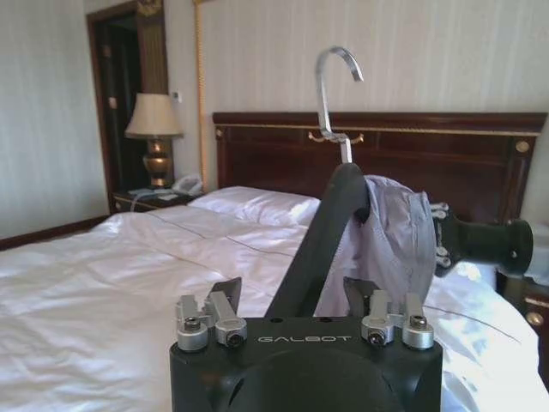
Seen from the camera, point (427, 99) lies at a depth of 5.7 feet.
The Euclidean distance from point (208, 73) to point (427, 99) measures 5.2 feet.
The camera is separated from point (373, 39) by 6.0 feet.
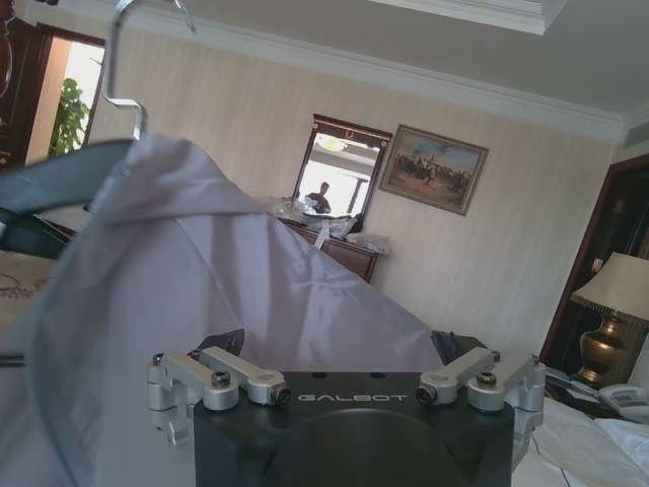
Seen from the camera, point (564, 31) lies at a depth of 7.8 feet.
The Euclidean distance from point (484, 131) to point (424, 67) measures 2.5 feet.
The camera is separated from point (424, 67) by 11.4 feet.
